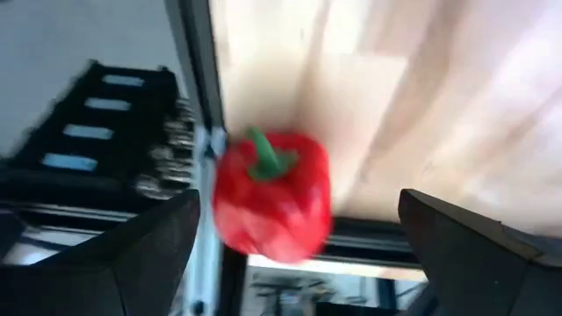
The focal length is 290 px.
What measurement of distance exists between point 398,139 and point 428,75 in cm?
4.9

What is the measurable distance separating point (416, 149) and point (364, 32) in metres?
0.094

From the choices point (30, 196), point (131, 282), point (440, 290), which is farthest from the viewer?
point (30, 196)

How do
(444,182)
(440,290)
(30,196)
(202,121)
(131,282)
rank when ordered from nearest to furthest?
(131,282), (440,290), (202,121), (444,182), (30,196)

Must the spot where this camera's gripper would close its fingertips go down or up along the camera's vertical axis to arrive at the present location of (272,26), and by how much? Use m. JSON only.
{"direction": "up", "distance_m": 0.080}

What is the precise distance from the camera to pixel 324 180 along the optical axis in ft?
0.522

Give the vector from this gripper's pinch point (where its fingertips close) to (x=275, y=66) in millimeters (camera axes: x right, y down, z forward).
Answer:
(-13, -67, 41)

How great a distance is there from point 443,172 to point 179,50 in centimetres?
19.2

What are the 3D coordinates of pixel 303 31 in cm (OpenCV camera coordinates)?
(1.1, -6.0, 13.4)

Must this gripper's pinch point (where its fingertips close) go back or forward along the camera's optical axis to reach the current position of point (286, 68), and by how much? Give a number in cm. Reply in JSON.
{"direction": "forward", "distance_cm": 4.1}

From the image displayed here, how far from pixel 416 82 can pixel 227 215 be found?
0.401 feet

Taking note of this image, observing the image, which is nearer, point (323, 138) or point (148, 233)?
point (148, 233)

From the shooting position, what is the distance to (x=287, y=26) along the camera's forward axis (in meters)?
0.133

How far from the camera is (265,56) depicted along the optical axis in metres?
0.146

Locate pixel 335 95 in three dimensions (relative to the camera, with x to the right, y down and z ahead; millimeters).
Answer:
(32, -36, 161)

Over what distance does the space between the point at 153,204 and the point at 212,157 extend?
118 millimetres

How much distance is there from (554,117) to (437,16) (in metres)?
0.101

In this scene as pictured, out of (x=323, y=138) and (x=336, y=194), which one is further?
(x=336, y=194)

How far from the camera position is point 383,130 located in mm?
179

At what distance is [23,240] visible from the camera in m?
0.305

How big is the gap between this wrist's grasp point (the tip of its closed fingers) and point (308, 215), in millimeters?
42

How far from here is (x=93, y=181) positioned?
277mm

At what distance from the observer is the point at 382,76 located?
149mm

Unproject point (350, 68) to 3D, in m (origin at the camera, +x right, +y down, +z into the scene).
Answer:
(0.037, -0.047, 0.147)

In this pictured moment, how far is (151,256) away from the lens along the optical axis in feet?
0.241

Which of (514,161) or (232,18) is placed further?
(514,161)

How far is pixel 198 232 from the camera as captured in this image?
197 mm
